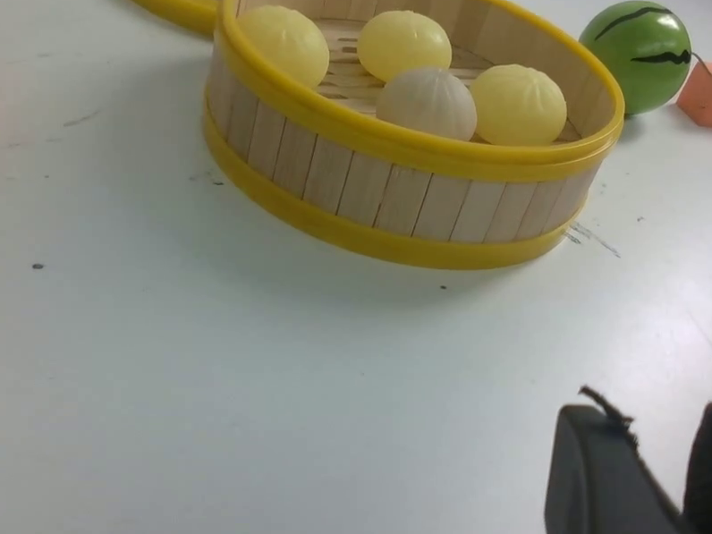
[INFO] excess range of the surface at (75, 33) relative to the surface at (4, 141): 10 cm.
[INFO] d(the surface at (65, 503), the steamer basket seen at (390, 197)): 19 cm.
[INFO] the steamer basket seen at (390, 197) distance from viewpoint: 37 cm.
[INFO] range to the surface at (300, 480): 28 cm.
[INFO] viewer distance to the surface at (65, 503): 25 cm.
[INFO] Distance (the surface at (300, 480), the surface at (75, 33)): 33 cm.
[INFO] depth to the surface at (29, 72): 44 cm.
